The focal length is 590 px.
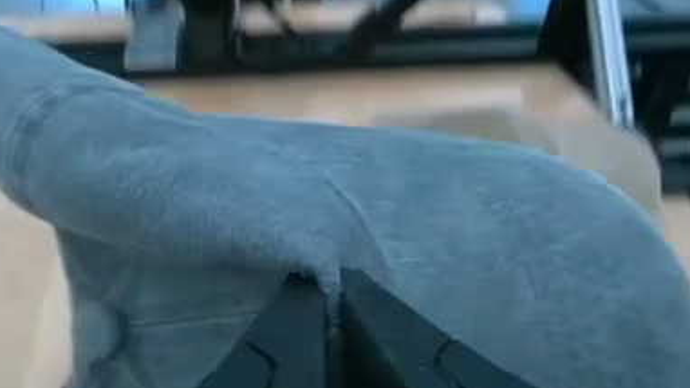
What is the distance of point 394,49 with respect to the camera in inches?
24.15

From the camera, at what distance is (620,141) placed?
0.456 metres

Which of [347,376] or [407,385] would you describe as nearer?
[407,385]

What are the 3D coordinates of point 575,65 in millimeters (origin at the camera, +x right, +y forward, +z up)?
(233, 634, 132)

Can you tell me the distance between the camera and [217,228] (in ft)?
0.343

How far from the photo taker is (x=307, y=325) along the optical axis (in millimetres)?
80

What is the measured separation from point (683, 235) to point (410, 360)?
43.8 centimetres

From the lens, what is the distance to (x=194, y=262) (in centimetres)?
11.0

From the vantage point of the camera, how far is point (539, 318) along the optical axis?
0.131 m

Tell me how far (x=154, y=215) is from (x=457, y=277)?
0.066 m

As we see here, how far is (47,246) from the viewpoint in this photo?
0.380 meters

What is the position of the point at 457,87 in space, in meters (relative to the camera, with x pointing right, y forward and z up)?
(0.108, 0.593, 0.105)

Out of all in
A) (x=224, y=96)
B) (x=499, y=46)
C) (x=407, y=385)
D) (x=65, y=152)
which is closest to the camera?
(x=407, y=385)

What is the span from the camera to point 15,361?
31.1cm

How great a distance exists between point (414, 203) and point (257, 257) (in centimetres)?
4.9

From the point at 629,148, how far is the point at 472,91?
0.580ft

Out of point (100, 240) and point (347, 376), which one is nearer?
point (347, 376)

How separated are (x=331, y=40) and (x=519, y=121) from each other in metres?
0.241

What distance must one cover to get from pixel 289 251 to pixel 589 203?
3.24 inches

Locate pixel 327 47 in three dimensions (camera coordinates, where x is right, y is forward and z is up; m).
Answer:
(-0.019, 0.598, 0.149)

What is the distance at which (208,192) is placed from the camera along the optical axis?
107mm

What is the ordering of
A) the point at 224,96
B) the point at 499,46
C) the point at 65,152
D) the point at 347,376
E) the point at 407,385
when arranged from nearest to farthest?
the point at 407,385 < the point at 347,376 < the point at 65,152 < the point at 224,96 < the point at 499,46

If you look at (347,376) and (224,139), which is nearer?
(347,376)
